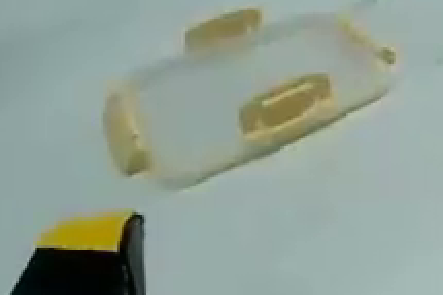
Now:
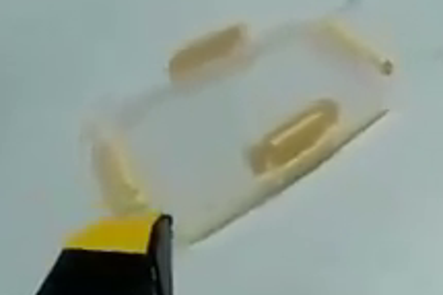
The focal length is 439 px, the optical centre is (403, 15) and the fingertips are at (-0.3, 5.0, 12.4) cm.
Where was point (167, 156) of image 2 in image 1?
[171, 114]
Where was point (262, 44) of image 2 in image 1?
[274, 30]
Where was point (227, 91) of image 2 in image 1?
[234, 65]
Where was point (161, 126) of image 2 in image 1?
[170, 89]
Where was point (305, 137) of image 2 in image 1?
[296, 103]
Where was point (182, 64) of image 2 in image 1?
[197, 38]
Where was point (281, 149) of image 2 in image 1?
[271, 110]
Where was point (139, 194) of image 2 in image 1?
[139, 141]
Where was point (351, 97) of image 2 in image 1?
[348, 78]
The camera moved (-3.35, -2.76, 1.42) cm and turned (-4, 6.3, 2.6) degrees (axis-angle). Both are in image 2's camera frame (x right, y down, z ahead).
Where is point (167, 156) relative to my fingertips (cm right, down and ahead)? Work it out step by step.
In image 1: (171, 114)
Lens distortion: too large to triangulate
Depth ≈ 21.9 cm
Right of the camera ≈ -13.7 cm
Down from the camera ≈ 8.2 cm
From the fingertips = (right, down, depth) − fingertips = (-13.7, 8.2, 21.9) − (-0.3, 5.0, 12.4) = (-13.4, 3.2, 9.5) cm
Between the fingers? no
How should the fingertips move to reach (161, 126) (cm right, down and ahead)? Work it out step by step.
In image 1: (170, 89)
Lens distortion: too large to triangulate
Depth ≈ 23.6 cm
Right of the camera ≈ -15.0 cm
Down from the camera ≈ 6.9 cm
From the fingertips = (right, down, depth) − fingertips = (-15.0, 6.9, 23.6) − (-0.3, 5.0, 12.4) = (-14.7, 1.9, 11.2) cm
Between the fingers? no
